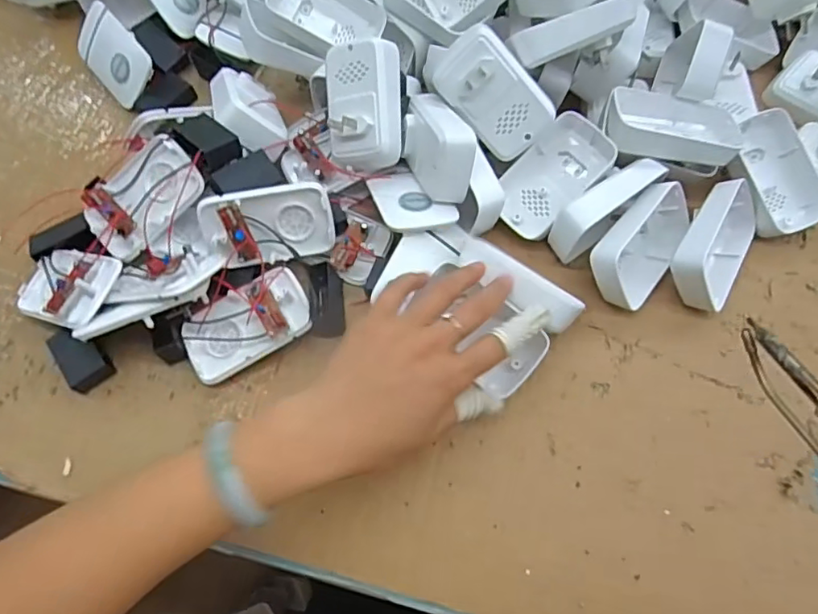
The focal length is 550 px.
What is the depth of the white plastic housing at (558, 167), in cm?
44.3
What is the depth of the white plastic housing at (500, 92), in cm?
41.6
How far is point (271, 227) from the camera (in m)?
0.404
